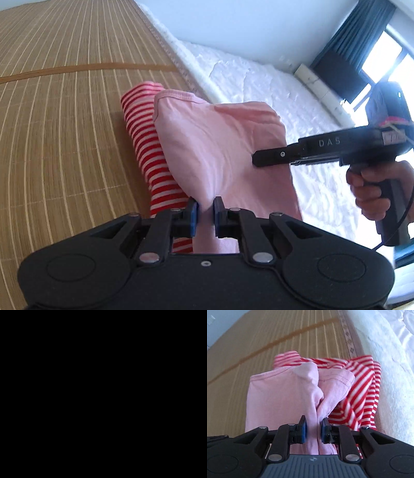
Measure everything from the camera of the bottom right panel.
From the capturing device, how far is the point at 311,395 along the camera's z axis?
0.487 feet

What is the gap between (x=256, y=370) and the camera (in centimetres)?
44.4

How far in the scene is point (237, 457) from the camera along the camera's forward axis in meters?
0.053

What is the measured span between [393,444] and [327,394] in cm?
10.1

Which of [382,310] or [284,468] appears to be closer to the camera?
[284,468]

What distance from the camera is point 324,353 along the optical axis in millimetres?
332

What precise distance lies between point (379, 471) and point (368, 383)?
0.558 ft

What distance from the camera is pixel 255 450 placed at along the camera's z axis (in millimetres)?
63

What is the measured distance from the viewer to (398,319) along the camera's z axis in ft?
1.749

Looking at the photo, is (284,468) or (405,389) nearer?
(284,468)

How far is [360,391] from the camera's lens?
0.616 feet

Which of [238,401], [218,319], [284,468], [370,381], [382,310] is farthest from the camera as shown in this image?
[218,319]

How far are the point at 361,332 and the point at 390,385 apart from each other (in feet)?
0.551

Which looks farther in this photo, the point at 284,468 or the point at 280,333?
the point at 280,333

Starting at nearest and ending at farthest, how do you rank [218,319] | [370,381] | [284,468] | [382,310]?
[284,468] < [370,381] < [382,310] < [218,319]

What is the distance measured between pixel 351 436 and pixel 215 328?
66.39 inches

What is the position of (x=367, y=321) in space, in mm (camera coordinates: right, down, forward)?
(165, -213, 315)

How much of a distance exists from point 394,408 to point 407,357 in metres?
0.422

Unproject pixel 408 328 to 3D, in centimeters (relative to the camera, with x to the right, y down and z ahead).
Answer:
(52.6, -35.1, 49.5)

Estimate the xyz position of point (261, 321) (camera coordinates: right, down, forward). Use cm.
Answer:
(-30.7, -44.4, 67.5)

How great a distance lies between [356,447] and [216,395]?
2.375 ft

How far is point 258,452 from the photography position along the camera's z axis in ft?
0.216

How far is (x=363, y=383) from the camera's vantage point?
0.633 ft
